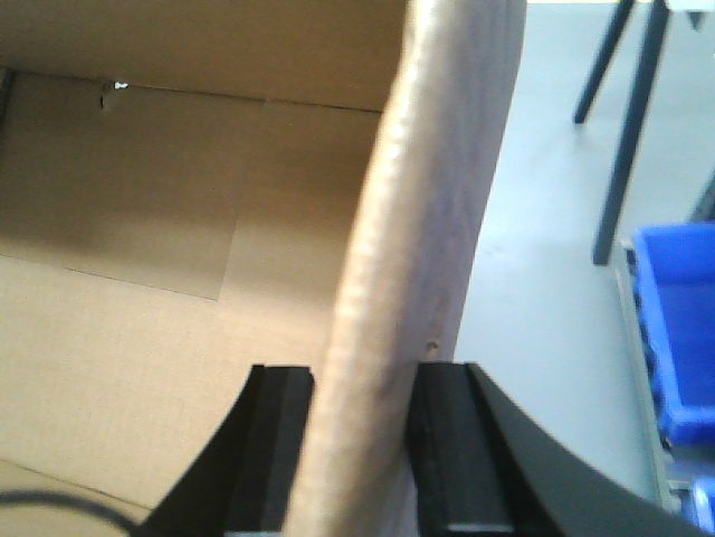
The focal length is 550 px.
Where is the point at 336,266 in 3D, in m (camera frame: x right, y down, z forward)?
(-0.012, 0.010, 0.326)

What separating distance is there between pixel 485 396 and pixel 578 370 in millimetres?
1022

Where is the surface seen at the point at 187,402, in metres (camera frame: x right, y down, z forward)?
(-0.101, 0.090, 0.328)

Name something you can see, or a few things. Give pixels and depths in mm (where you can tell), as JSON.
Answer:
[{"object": "grey floor", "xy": [536, 280]}, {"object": "blue plastic bin", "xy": [680, 326], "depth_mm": 999}]

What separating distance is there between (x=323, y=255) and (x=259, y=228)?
46 mm

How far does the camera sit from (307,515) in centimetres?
7.6

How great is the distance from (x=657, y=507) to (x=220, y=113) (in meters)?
0.337

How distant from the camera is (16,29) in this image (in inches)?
11.99

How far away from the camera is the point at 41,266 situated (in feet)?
1.221

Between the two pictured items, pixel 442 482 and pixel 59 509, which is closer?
pixel 442 482

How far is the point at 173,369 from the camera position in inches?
13.14

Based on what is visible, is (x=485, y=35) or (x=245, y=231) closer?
(x=485, y=35)

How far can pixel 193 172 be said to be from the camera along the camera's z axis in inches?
14.09

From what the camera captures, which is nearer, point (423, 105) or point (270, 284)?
point (423, 105)

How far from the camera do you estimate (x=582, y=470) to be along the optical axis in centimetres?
7.5

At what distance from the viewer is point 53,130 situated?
387mm

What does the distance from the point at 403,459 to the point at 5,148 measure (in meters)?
0.390

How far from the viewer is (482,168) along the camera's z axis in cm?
15.9
